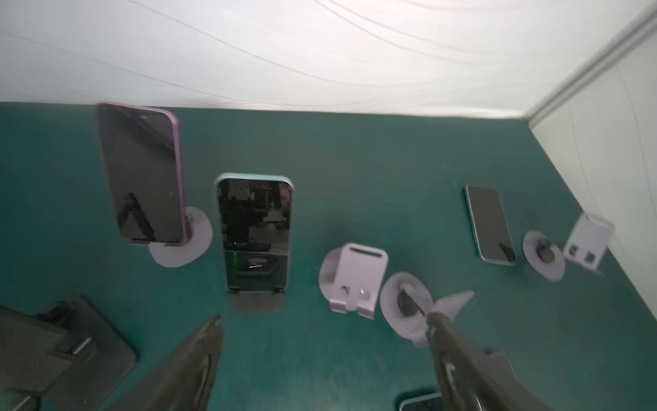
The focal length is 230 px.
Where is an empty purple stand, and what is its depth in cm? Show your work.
Pixel: (357, 277)
Edge pixels: (342, 313), (359, 244)
Apparent size = √((359 - 342)² + (313 - 244)²) = 71 px
True size ≈ 8.8 cm
Depth = focal length · true size / apparent size = 230 · 8.8 / 71 = 28.5 cm
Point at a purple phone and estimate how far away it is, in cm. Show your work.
Pixel: (142, 174)
Edge pixels: (136, 106), (145, 243)
Apparent size = √((145 - 136)² + (243 - 106)²) = 137 px
True size ≈ 14.8 cm
Depth = focal length · true size / apparent size = 230 · 14.8 / 137 = 24.8 cm
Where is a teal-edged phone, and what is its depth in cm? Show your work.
Pixel: (254, 231)
Edge pixels: (220, 232), (290, 236)
Apparent size = √((290 - 220)² + (236 - 232)²) = 70 px
True size ≈ 7.0 cm
Depth = focal length · true size / apparent size = 230 · 7.0 / 70 = 23.0 cm
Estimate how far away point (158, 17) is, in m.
0.33
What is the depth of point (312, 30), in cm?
36.9
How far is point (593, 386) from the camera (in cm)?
34.5
